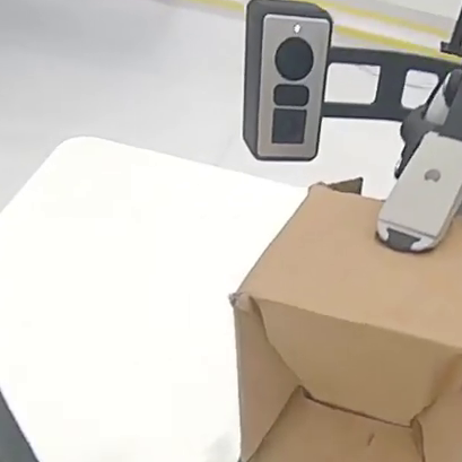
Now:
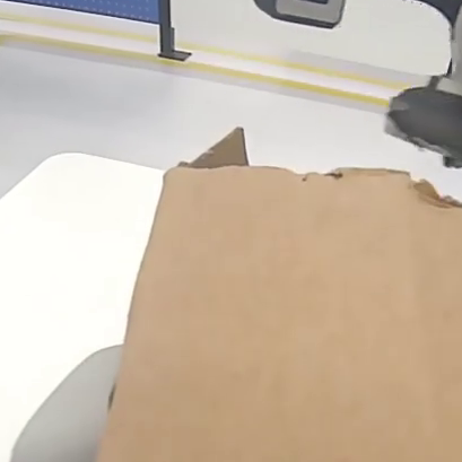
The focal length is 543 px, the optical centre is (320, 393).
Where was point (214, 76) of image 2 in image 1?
[216, 8]
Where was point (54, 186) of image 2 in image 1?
[71, 177]
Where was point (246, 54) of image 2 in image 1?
out of view
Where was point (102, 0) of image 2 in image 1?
out of view
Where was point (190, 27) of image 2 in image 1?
out of view
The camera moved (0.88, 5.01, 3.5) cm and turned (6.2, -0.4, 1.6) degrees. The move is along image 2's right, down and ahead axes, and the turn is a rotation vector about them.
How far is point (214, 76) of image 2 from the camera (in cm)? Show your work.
In image 1: (216, 8)
Lens distortion: too large to triangulate
Estimated depth ≈ 261.6 cm
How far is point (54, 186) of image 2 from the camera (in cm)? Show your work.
In image 1: (71, 177)
Lens distortion: too large to triangulate
Estimated depth ≈ 50.6 cm
